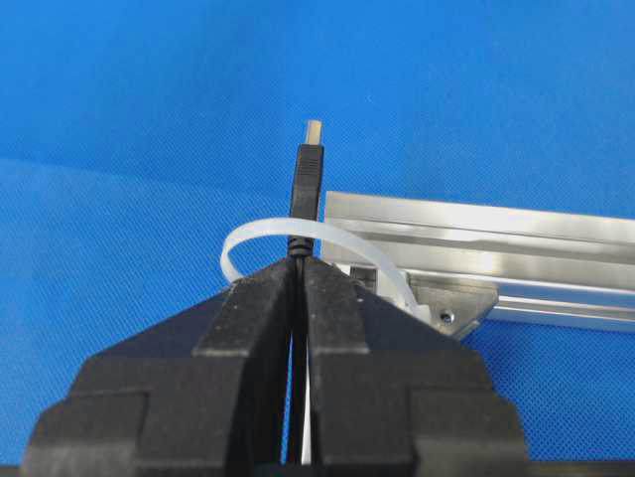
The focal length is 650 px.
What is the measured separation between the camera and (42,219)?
0.244 metres

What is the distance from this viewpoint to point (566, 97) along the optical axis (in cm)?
28.4

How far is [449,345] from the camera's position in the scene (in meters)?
0.089

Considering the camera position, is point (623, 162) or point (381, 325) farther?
point (623, 162)

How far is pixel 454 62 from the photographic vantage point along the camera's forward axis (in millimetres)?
293

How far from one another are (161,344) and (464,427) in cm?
4.1

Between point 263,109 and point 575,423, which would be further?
point 263,109

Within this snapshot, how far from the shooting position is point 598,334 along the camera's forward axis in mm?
225

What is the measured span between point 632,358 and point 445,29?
0.170 m

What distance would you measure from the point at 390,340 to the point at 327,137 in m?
0.188

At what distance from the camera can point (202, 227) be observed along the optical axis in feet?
0.800

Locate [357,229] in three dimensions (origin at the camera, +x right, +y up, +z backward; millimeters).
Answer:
(15, 6, -213)

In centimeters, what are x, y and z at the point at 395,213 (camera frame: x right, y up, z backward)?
(2.7, 1.1, -21.5)

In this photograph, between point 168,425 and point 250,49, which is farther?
point 250,49

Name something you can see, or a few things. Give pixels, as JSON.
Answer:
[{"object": "wire", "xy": [307, 189]}]

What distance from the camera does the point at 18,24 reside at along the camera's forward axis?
0.983 ft

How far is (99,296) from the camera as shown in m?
0.228

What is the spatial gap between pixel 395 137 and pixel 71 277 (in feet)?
0.455
